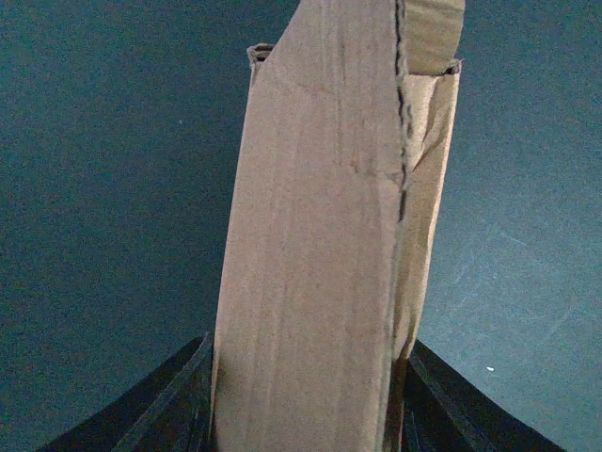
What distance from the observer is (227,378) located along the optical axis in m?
0.077

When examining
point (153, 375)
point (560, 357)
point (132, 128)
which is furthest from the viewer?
point (132, 128)

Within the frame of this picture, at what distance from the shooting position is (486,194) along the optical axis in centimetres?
17.0

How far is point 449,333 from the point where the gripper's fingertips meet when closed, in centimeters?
9.8

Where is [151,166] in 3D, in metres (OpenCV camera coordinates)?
(-0.074, -0.031, 0.182)

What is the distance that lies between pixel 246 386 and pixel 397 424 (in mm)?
36

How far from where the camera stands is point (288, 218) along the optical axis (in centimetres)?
6.6

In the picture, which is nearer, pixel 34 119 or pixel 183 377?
pixel 183 377

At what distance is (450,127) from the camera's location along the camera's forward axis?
0.267 ft

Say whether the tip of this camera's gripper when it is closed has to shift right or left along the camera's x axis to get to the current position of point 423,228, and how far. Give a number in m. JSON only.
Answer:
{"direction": "right", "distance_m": 0.026}

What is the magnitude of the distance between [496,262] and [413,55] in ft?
0.397

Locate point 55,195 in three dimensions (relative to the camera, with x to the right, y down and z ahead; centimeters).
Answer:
(-12.5, -1.7, 18.5)

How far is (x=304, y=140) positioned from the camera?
65 mm

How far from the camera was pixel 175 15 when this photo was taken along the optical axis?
0.187m

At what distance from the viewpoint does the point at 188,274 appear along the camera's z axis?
17.7cm

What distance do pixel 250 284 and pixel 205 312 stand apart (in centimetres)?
11.1

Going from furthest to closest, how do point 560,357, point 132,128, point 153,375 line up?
point 132,128 → point 560,357 → point 153,375

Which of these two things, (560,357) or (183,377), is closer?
(183,377)

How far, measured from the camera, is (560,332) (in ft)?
0.535

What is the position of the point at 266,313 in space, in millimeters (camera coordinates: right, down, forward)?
(-6, 15, 68)

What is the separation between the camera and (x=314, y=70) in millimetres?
64

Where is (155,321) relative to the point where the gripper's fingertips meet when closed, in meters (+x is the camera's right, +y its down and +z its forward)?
(-0.071, 0.011, 0.080)

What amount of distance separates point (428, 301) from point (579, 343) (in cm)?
6.9

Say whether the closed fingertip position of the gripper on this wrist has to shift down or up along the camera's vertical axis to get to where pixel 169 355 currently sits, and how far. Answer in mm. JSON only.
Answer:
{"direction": "down", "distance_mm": 27}

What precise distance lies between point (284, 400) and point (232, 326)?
0.073ft

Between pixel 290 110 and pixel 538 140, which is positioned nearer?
pixel 290 110
